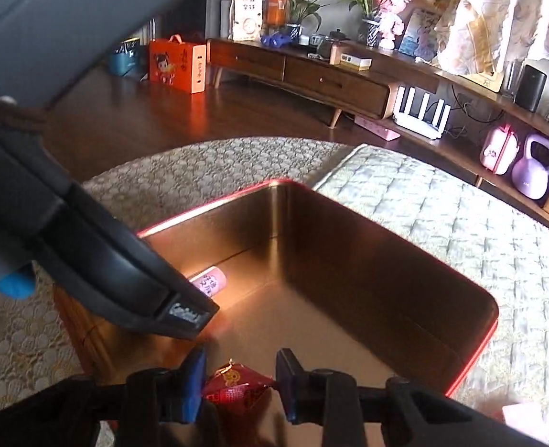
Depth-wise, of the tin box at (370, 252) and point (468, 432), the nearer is point (468, 432).
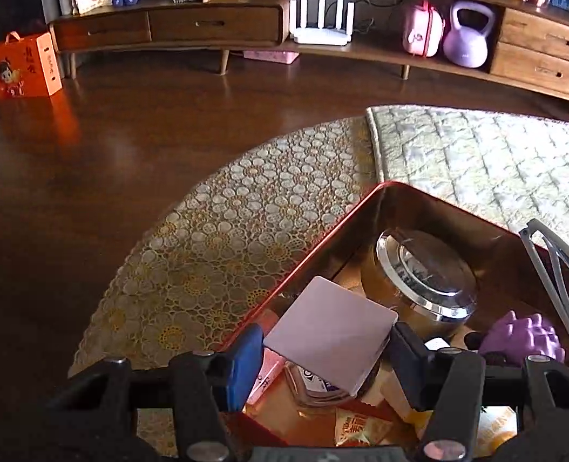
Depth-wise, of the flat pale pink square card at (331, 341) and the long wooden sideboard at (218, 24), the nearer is the flat pale pink square card.
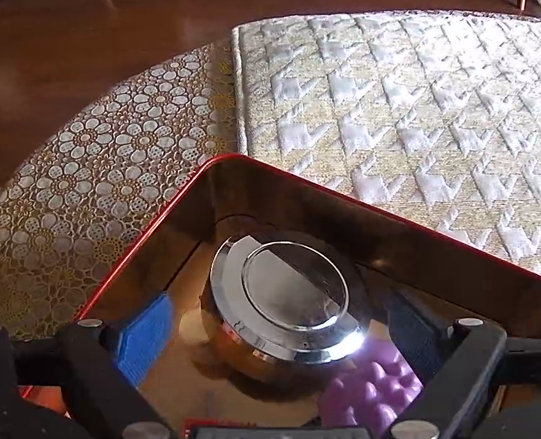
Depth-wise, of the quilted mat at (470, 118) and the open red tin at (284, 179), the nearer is the open red tin.
